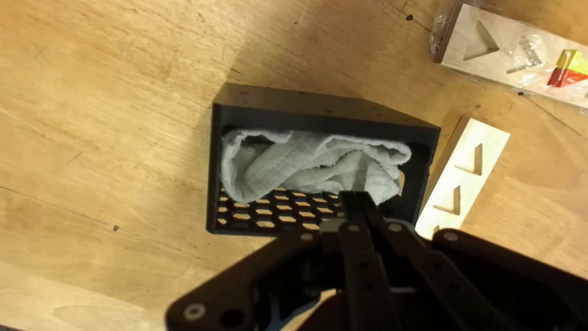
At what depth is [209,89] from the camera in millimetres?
300

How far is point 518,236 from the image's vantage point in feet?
1.335

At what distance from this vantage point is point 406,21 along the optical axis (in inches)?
12.08

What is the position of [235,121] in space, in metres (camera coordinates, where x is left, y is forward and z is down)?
(0.031, 0.176, -0.024)

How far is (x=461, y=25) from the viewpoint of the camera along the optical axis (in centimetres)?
30.1

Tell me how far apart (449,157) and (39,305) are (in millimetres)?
442

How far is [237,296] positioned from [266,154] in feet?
0.469

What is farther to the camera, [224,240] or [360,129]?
[224,240]

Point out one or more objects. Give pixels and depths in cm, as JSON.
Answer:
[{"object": "rumpled off-white cloth towel", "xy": [306, 159], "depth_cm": 22.5}]

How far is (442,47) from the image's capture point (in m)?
0.313

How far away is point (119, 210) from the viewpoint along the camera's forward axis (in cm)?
32.3

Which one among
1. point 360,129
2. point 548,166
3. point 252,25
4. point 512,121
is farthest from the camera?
point 548,166

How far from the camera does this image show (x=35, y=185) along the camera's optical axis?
0.304 m

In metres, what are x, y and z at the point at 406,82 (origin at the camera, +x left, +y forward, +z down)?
(-0.107, 0.325, -0.082)

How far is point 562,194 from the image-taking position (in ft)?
1.301

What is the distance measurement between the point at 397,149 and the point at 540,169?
265mm

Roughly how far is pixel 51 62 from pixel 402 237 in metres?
0.304

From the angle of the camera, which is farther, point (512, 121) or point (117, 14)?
point (512, 121)
